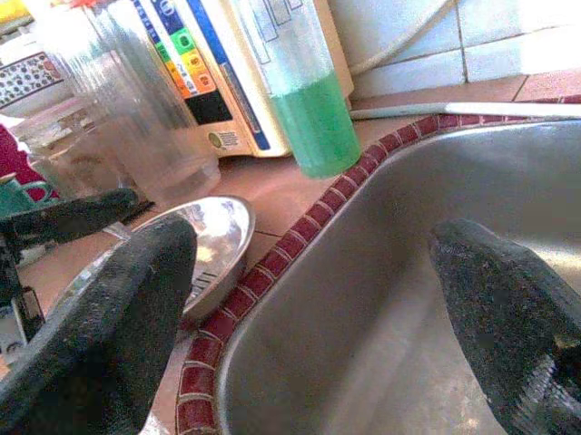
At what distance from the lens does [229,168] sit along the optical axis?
444 mm

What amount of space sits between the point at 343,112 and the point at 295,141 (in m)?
0.05

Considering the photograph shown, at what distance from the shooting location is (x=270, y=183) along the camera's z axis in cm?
36.4

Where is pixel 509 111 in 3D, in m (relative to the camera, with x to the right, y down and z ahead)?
(0.179, -0.081, 0.296)

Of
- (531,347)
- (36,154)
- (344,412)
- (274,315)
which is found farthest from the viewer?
(36,154)

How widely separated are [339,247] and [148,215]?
248 mm

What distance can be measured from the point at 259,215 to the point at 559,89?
10.67 inches

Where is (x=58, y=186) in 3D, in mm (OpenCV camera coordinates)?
(-275, -29, 427)

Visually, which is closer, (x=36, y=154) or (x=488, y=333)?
(x=488, y=333)

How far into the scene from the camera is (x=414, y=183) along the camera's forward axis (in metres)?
0.34

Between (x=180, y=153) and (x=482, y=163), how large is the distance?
30.4cm

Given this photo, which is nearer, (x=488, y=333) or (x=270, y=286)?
(x=488, y=333)

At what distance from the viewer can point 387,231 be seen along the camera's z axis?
344 mm

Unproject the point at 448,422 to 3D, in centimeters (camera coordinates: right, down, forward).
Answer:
(11.7, 15.9, 26.9)

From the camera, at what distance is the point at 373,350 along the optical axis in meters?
0.32

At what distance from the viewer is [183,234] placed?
0.09 metres

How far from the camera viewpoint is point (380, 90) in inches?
17.46

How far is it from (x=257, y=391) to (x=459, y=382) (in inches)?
6.73

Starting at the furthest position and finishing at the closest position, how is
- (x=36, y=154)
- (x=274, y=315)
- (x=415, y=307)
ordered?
(x=36, y=154)
(x=415, y=307)
(x=274, y=315)

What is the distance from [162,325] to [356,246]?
0.826ft

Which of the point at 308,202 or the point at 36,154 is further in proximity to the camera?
the point at 36,154

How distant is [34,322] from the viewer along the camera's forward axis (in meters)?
0.22

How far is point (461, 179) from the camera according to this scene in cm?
33.9
